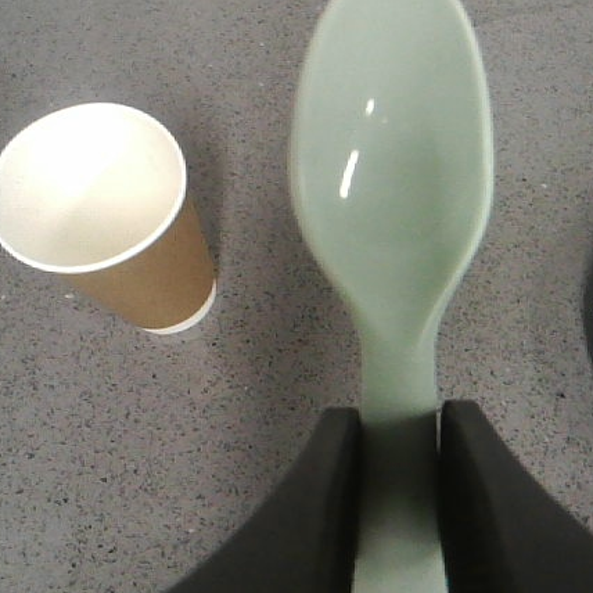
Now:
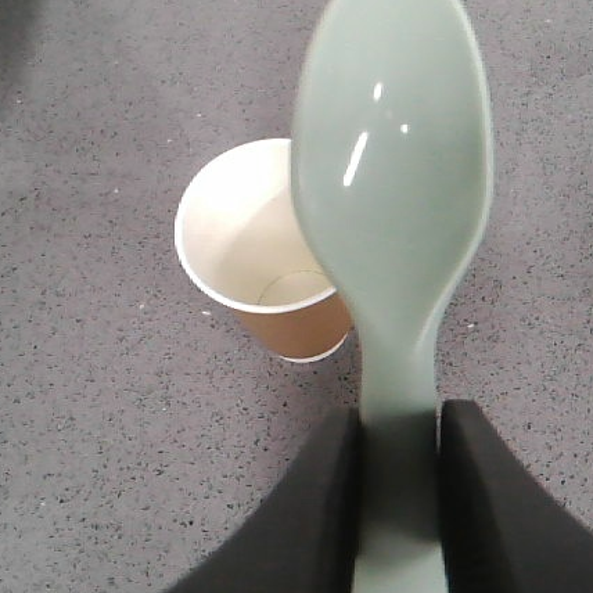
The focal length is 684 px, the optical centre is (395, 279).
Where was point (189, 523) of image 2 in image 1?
[63, 500]
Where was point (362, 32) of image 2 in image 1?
moved
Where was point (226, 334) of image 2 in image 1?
[90, 315]
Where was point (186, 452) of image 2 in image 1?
[56, 433]
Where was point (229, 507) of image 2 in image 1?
[103, 481]
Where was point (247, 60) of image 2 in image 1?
[98, 46]
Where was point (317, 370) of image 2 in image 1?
[185, 339]
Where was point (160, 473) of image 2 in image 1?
[31, 456]
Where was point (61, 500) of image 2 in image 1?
out of view
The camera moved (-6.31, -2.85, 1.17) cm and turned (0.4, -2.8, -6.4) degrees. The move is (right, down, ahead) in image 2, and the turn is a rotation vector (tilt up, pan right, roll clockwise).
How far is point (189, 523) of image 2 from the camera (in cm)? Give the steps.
Same point in image 1: (63, 500)
Lens distortion: small
Without the rotation = (63, 500) rotated by (-0.4, 2.8, 6.4) degrees = (81, 464)
Shift in x = 81 − 189 = -108 px
Pixels from centre = 81 − 395 = -314 px
Depth = (focal length × move right − pixels from centre × move ahead) / shift = (684 × (-6.31) − (-314) × 1.17) / (-108) = (-4316.04 − (-367.38)) / (-108) = -3948.66 / (-108) = 36.6 cm
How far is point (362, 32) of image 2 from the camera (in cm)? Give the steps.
Same point in image 1: it moved, so can't triangulate
Depth by eye ≈ 14.8 cm
